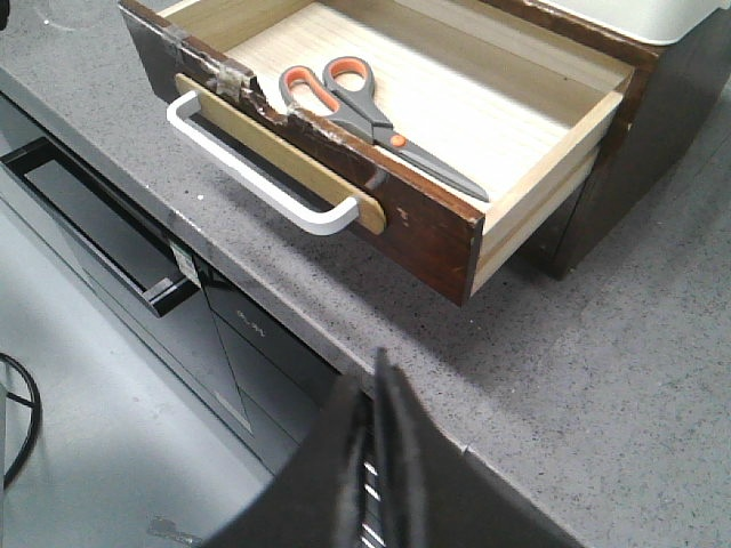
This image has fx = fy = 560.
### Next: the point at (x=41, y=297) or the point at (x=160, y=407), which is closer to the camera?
point at (x=160, y=407)

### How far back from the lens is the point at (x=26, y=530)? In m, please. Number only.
1.177

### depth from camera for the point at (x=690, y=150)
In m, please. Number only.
0.592

